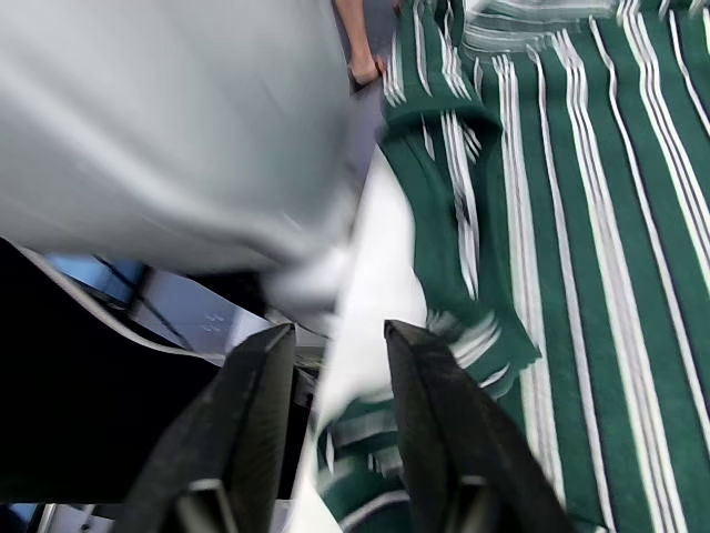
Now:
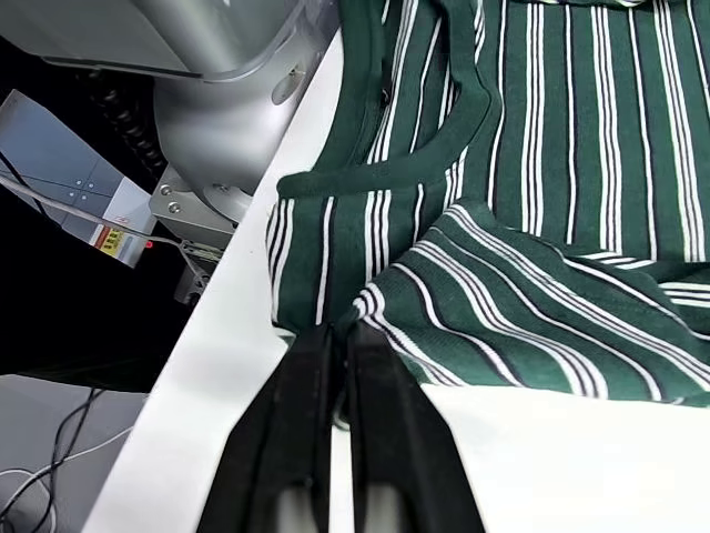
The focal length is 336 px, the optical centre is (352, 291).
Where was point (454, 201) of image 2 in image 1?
moved
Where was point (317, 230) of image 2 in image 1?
hidden
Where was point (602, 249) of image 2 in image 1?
moved
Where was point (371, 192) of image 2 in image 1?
moved
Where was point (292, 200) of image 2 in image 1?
moved
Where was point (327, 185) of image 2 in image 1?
moved
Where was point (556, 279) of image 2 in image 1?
moved
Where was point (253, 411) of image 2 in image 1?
on the gripper
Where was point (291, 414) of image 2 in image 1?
on the gripper
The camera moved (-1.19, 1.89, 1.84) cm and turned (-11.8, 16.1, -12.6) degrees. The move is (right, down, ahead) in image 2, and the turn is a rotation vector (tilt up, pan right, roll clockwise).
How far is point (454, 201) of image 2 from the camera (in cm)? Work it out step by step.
Match in image 1: it moved, so can't triangulate
Depth by eye ≈ 15.3 cm
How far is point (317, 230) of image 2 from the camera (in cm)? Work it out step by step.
Match in image 1: hidden, so can't triangulate
Depth by eye ≈ 14.7 cm
